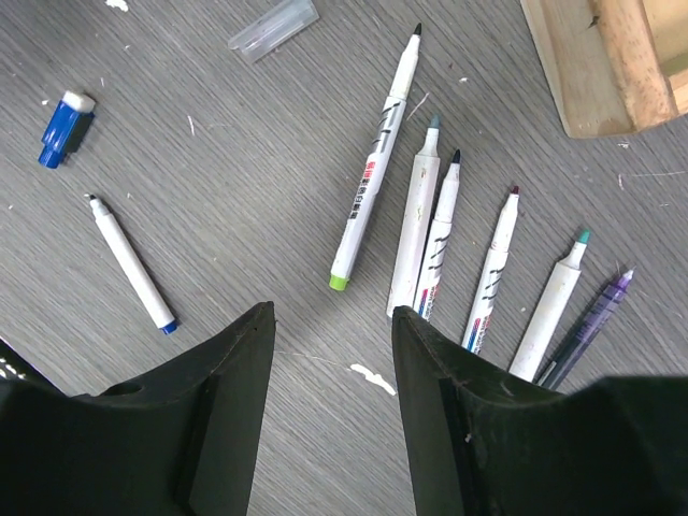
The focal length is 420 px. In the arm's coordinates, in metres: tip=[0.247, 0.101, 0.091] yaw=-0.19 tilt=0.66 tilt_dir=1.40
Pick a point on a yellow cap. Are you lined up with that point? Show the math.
Yellow cap: at (338, 284)
Spot straight below the gripper: (336, 268)
Gap right in the picture: about 0.001 m
Gap up in the picture: about -0.009 m
Picture right, in the arm's axes = (cos(yaw), sin(yaw)) = (cos(-0.19), sin(-0.19)) = (0.982, -0.189)
Picture up, in the arm's axes = (-sin(yaw), cos(yaw)) = (0.189, 0.982)
Move = gap right * picture right + gap up * picture up = 0.001 * (0.982, -0.189) + (-0.009) * (0.189, 0.982) = (-0.001, -0.009) m
Goal = tip + move = (0.247, 0.101) + (-0.001, -0.009) = (0.246, 0.092) m
Distance to move = sqrt((-0.001)^2 + (-0.009)^2) = 0.009 m
Lined up (within 0.02 m)? 0.009 < 0.02, so yes
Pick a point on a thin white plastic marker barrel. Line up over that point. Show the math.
Thin white plastic marker barrel: at (564, 276)
Spot straight below the gripper: (336, 268)
Gap right in the picture: about 0.118 m
Gap up in the picture: about -0.005 m
Picture right, in the arm's axes = (cos(yaw), sin(yaw)) = (cos(-0.19), sin(-0.19)) = (0.982, -0.189)
Picture up, in the arm's axes = (-sin(yaw), cos(yaw)) = (0.189, 0.982)
Move = gap right * picture right + gap up * picture up = 0.118 * (0.982, -0.189) + (-0.005) * (0.189, 0.982) = (0.115, -0.027) m
Goal = tip + move = (0.247, 0.101) + (0.115, -0.027) = (0.362, 0.074) m
Distance to move = sqrt(0.115^2 + (-0.027)^2) = 0.118 m
Lined up to begin with (within 0.02 m)? 0.118 >= 0.02, so no
